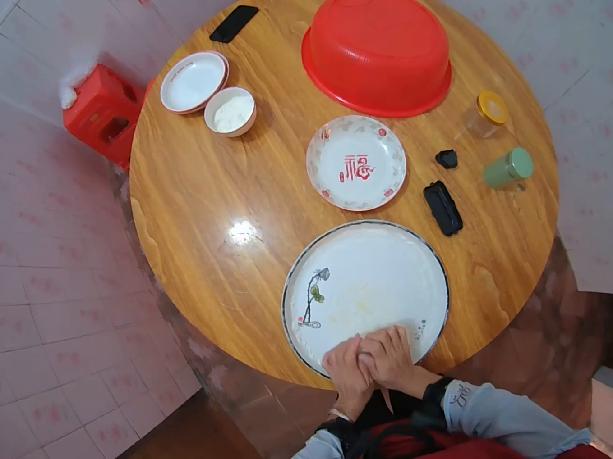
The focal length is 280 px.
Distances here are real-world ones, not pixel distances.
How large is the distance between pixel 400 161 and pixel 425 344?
38.7 centimetres

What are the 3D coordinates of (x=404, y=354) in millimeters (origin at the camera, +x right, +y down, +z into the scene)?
(175, 218, 431)

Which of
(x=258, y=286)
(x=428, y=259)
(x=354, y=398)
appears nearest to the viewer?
(x=354, y=398)

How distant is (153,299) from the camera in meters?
1.349

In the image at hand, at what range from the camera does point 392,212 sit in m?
0.565

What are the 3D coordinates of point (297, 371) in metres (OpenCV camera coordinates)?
(-0.016, 0.311, 0.554)

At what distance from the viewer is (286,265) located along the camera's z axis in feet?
1.890

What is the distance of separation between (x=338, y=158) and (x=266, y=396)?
1.269m

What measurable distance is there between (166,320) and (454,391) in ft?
4.626

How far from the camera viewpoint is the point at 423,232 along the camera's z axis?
1.824ft

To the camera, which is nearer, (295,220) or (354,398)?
(354,398)

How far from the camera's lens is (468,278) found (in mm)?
542

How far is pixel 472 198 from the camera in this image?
557 millimetres

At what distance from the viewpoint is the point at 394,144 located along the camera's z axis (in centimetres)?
54.5

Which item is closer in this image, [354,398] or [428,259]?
[354,398]

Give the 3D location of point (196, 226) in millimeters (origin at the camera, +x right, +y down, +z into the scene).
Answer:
(-248, -7, 598)

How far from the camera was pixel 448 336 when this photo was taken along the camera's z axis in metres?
0.534

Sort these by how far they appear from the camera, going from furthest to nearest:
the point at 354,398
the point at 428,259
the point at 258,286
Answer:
the point at 258,286
the point at 428,259
the point at 354,398

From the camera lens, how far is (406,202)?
56.5 centimetres

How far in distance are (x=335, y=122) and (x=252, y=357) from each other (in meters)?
0.542

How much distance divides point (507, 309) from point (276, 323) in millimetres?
569

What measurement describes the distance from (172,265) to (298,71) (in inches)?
22.22
